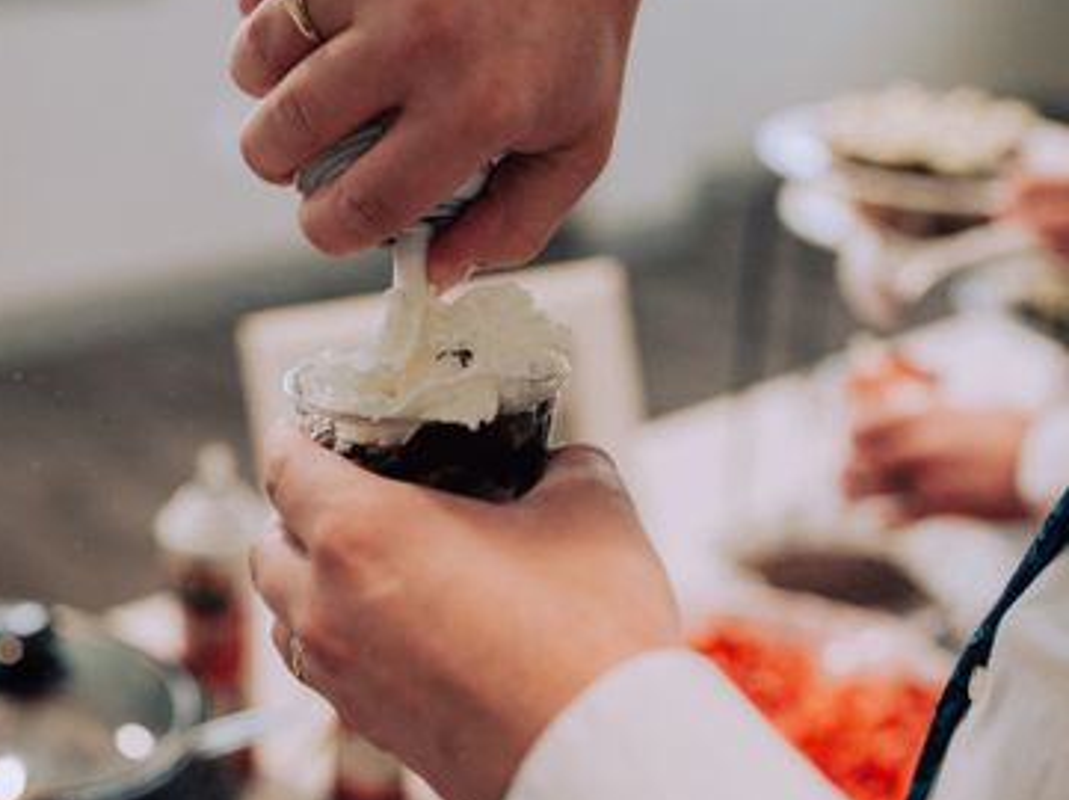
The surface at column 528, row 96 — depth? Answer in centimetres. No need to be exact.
69 centimetres
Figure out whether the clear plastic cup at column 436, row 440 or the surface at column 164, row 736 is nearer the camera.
the clear plastic cup at column 436, row 440
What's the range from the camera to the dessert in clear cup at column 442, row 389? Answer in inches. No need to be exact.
28 inches
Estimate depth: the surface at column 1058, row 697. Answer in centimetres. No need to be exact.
72 centimetres
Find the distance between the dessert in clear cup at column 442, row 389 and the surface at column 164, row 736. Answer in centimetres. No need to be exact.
37 centimetres
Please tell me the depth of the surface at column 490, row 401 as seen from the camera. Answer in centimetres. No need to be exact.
72 centimetres
